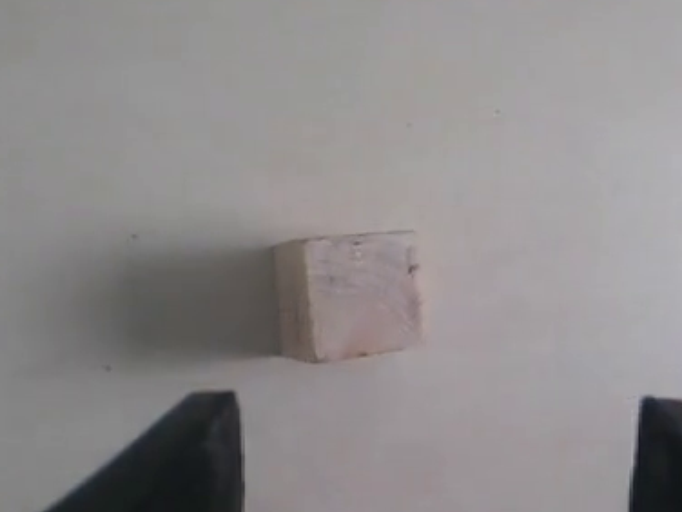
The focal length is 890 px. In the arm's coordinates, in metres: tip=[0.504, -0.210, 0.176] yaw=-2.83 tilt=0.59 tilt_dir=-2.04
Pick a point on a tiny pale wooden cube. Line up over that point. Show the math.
Tiny pale wooden cube: pixel (347, 289)
Where the gripper would land: (189, 342)
Offset right in the image ≈ 0.043 m
Offset up in the image ≈ 0.018 m
Image right, in the arm's axes = (cos(yaw), sin(yaw)) = (cos(-2.83), sin(-2.83)) = (-0.952, -0.307)
Image up, in the arm's axes = (-sin(yaw), cos(yaw)) = (0.307, -0.952)
Move = offset right × image right + offset up × image up = 0.043 × (-0.952, -0.307) + 0.018 × (0.307, -0.952) = (-0.035, -0.030) m
New position = tip + move = (0.504, -0.210) + (-0.035, -0.030) = (0.469, -0.240) m
Length of the move = √((-0.035)² + (-0.030)²) = 0.046 m
Lined up before moving (within 0.02 m)? 0.046 ≥ 0.02, so no
